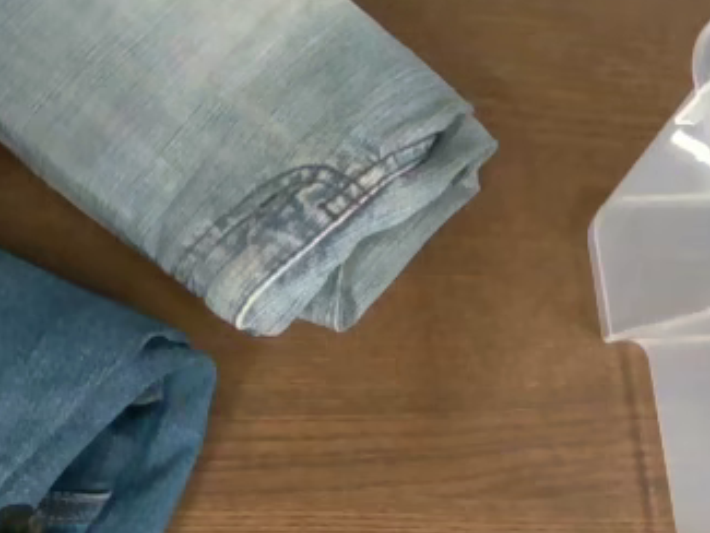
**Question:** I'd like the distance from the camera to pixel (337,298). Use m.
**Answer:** 0.303 m.

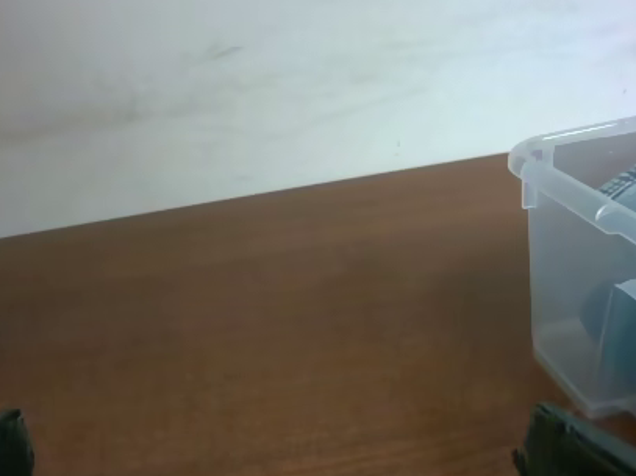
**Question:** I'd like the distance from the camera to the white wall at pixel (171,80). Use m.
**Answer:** 0.549 m.

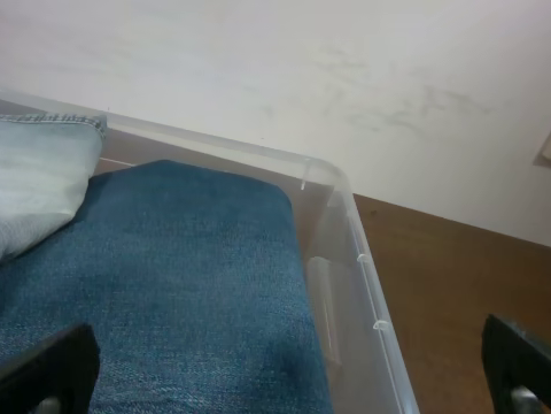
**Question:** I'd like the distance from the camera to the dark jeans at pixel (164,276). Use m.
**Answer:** 0.187 m.

